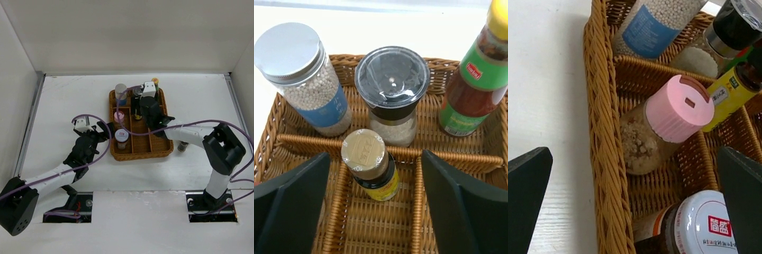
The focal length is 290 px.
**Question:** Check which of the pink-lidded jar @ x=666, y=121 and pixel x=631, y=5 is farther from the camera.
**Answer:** Pixel x=631, y=5.

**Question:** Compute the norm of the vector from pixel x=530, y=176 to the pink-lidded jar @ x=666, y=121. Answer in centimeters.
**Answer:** About 12.1cm.

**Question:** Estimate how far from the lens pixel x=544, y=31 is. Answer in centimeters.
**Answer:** About 34.3cm.

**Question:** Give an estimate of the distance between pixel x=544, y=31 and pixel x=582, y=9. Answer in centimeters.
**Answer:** About 7.6cm.

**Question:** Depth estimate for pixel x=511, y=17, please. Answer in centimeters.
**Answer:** About 33.0cm.

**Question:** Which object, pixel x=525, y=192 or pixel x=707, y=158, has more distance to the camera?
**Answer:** Pixel x=707, y=158.

